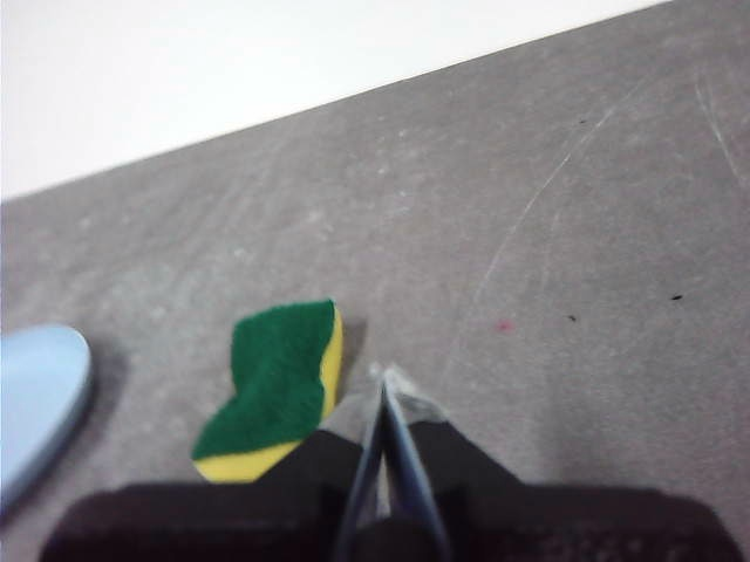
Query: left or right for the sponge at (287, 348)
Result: left
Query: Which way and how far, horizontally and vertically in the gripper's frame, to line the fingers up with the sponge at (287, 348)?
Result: 5.3cm left / 6.9cm down
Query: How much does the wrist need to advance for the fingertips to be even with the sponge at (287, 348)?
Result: 14.5cm
